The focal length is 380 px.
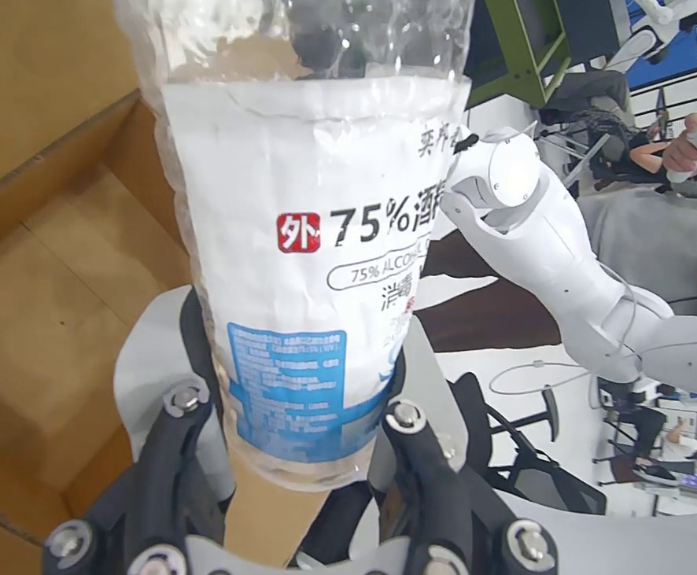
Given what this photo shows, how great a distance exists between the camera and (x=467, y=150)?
39.3 centimetres

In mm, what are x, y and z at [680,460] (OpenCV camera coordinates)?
(3527, 1814, 3986)

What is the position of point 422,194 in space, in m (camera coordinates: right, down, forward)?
(0.014, -0.018, 0.076)

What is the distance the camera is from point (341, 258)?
0.07 meters

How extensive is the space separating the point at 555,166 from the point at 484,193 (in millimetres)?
3448

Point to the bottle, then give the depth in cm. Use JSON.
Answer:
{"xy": [300, 221], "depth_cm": 6.8}

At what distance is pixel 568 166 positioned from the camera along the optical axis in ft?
11.06

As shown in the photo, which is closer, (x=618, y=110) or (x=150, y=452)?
(x=150, y=452)

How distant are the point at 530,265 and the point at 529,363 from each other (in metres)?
2.67

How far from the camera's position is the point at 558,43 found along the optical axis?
102.7 cm

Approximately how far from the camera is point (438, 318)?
3.573ft

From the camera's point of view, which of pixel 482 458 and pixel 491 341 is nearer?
pixel 491 341

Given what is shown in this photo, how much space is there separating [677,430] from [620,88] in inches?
148.42

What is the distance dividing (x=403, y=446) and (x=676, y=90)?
452.2 cm

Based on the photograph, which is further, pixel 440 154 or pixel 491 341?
pixel 491 341

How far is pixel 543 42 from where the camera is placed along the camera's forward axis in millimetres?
1040

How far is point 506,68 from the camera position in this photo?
1021 millimetres

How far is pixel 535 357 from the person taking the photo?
115.84 inches
